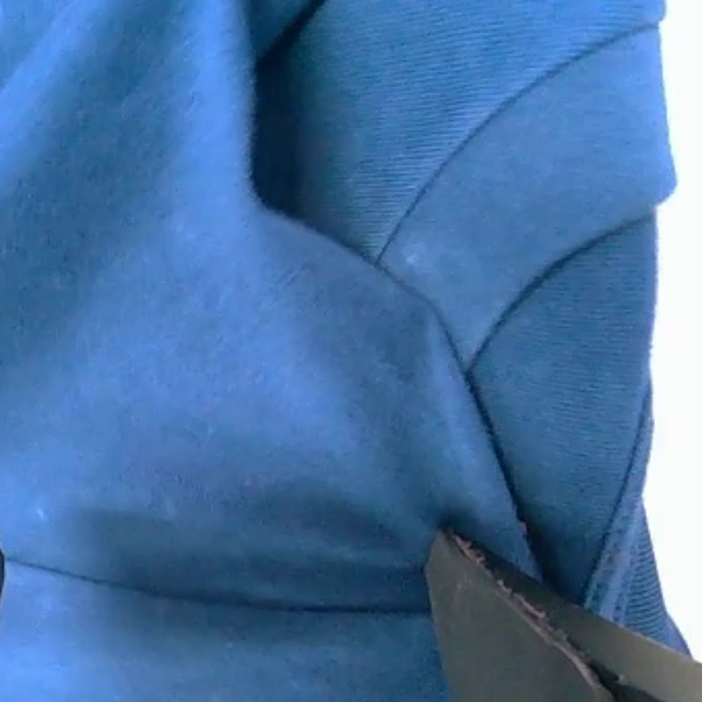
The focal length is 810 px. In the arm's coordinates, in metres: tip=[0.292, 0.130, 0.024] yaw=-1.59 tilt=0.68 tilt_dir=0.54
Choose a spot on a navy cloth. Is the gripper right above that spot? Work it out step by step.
Navy cloth: at (211, 275)
Where the gripper would land: (224, 545)
Offset right in the picture ≈ 0.000 m
Offset up in the picture ≈ 0.051 m
Picture right, in the arm's axes = (cos(yaw), sin(yaw)) = (cos(-1.59), sin(-1.59)) = (-0.019, -1.000)
Picture up, in the arm's axes = (-sin(yaw), cos(yaw)) = (1.000, -0.019)
Move = offset right * picture right + offset up * picture up = 0.000 * (-0.019, -1.000) + 0.051 * (1.000, -0.019) = (0.051, -0.001) m
New position = tip + move = (0.292, 0.130) + (0.051, -0.001) = (0.343, 0.129) m
Distance to move = sqrt(0.051^2 + (-0.001)^2) = 0.051 m
Lined up (within 0.02 m)? 0.051 >= 0.02, so no
